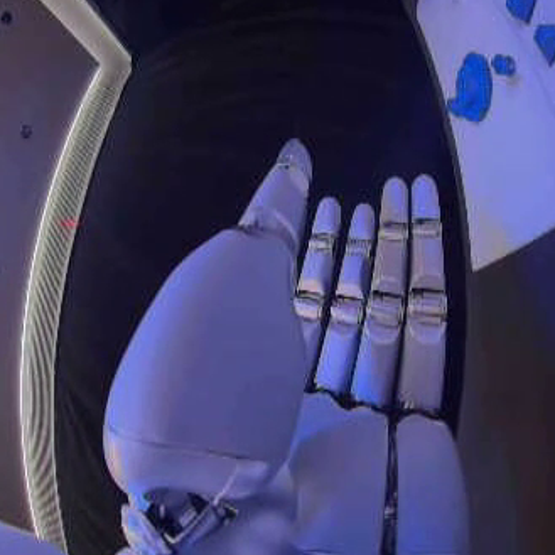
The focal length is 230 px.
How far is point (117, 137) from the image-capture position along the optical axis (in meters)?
0.98

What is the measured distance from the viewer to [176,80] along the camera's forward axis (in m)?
0.89

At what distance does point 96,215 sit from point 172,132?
55.2 cm

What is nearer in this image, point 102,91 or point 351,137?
point 351,137

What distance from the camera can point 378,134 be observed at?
571 mm

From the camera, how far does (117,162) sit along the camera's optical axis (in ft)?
3.07

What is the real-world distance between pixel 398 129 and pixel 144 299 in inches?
37.83

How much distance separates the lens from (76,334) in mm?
852

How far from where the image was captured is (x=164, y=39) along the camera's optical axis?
1036 millimetres

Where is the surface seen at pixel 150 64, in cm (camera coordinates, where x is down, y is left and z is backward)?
(-105.1, 78.2, -102.0)

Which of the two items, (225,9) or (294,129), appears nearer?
(294,129)

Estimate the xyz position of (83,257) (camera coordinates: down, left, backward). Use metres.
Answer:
(-0.065, 1.004, -0.912)

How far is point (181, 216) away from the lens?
73.5 centimetres

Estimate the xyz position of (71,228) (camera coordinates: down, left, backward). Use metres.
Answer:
(-0.199, 1.161, -0.945)

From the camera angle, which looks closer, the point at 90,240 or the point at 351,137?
the point at 351,137

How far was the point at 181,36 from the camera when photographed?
3.189 feet

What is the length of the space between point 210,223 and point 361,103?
1.885 feet

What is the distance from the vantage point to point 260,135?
68.3 centimetres

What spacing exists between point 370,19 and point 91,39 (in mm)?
1687

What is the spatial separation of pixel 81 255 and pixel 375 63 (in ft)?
4.93

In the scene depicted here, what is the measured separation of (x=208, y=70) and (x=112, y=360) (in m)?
1.10
